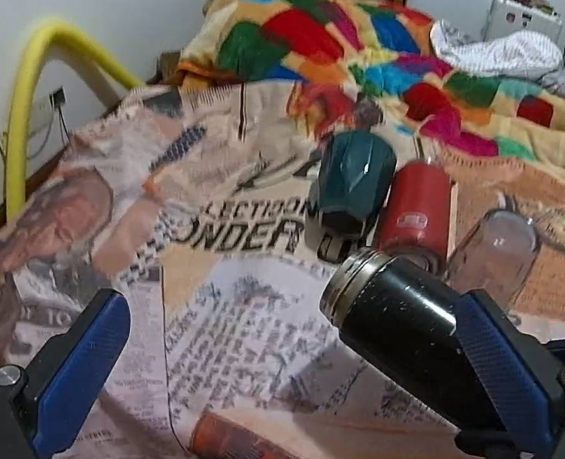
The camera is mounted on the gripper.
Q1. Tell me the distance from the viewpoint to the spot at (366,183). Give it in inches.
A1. ~13.1 in.

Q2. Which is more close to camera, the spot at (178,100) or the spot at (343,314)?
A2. The spot at (343,314).

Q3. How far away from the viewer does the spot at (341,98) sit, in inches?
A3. ~22.8 in.

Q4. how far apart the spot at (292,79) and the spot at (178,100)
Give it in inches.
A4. ~8.9 in.

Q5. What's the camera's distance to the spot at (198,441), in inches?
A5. ~9.2 in.

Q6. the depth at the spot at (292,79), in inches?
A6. ~25.5 in.

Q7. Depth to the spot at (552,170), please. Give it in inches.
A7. ~23.0 in.

